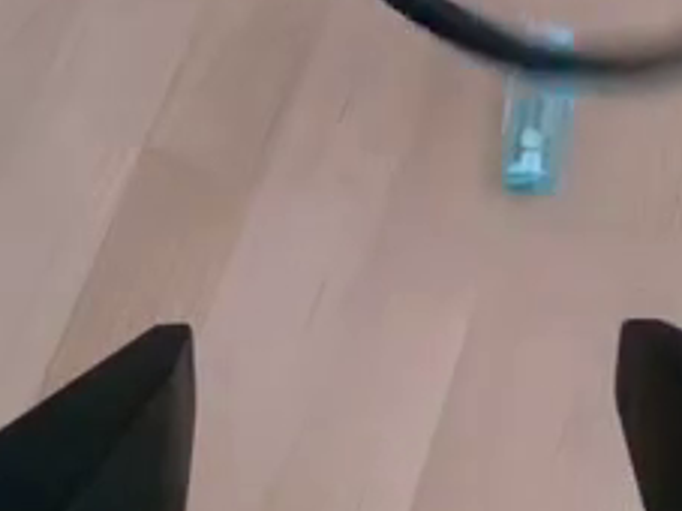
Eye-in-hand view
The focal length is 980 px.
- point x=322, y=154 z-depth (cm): 38.9
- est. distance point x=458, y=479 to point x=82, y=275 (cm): 15.8
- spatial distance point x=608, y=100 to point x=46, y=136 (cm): 22.8
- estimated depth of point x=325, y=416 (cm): 36.9
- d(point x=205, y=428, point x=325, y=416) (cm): 4.4
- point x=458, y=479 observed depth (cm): 37.1
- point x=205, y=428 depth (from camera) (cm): 36.2
